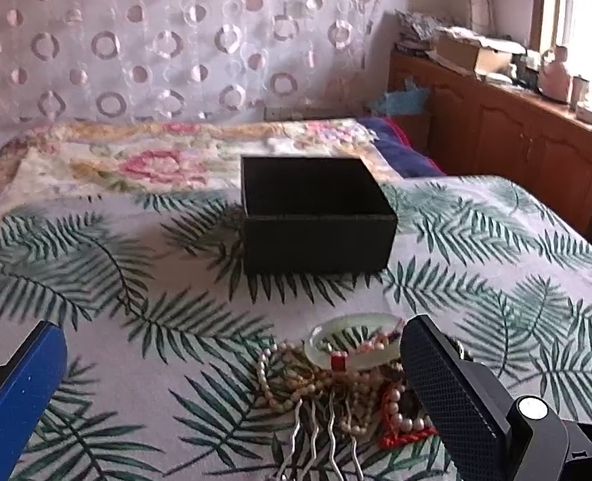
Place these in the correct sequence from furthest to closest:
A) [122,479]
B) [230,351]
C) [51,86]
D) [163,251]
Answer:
[51,86]
[163,251]
[230,351]
[122,479]

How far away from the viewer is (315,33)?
2042 millimetres

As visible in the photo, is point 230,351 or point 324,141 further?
point 324,141

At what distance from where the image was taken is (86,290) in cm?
31.0

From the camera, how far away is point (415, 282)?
0.359 m

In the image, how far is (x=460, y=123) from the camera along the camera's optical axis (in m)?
1.793

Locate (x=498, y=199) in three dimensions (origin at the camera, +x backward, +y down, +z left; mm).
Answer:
(-509, -48, -273)

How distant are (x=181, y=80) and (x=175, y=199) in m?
1.788

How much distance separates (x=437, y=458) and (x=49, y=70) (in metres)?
2.241

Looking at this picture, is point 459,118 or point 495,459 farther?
point 459,118

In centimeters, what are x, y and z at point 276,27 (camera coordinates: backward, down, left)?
(-198.0, -111.1, 7.8)

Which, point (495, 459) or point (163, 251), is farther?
point (163, 251)

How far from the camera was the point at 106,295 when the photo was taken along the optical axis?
0.308m

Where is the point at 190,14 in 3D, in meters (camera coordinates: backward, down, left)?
(-1.818, -1.132, 0.502)

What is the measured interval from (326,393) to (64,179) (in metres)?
1.048

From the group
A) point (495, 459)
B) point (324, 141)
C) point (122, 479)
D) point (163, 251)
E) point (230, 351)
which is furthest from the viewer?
point (324, 141)

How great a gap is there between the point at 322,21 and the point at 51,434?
7.363ft

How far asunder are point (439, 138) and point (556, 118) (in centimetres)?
73.1

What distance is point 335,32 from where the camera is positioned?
81.16 inches

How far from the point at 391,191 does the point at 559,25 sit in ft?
6.317

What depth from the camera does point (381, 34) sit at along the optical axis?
7.077 feet

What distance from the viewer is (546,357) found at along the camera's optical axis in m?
0.285

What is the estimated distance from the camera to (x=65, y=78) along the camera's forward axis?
1.775 metres
